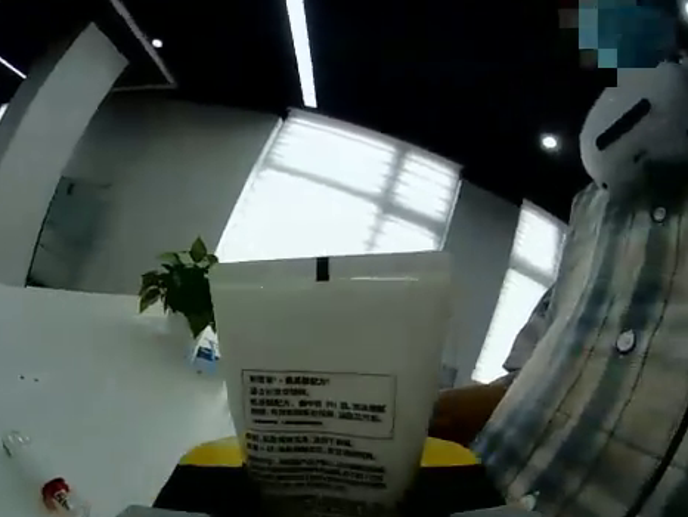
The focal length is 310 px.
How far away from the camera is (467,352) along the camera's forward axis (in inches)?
94.66

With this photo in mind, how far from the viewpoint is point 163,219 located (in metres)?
2.438

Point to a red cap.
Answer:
(53,489)

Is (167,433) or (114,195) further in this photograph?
(114,195)

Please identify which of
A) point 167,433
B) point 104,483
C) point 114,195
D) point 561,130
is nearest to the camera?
point 104,483

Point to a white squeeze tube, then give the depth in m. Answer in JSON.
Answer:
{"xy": [328, 378], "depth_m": 0.064}

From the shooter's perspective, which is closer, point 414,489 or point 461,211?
point 414,489

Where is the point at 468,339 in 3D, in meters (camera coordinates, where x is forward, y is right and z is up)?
(2.427, 1.063, -0.653)

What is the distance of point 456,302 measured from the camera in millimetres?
2480

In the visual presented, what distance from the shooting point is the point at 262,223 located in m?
2.537

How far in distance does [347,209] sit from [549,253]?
206.1 centimetres

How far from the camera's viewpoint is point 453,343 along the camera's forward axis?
2.410 meters

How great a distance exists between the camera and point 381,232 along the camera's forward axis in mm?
2581

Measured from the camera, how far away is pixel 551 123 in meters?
1.936

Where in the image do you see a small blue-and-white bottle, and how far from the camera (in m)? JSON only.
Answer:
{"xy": [203, 350], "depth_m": 0.877}

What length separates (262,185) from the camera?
259.8 cm

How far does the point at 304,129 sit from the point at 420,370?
9.680 ft

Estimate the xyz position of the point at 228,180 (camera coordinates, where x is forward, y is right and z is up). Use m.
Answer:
(2.546, -0.998, 0.698)

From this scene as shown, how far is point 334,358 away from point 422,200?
2.741 metres

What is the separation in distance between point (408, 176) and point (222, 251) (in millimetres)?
1735

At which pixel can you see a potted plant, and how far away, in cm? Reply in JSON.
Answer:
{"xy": [183, 290], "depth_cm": 91.4}
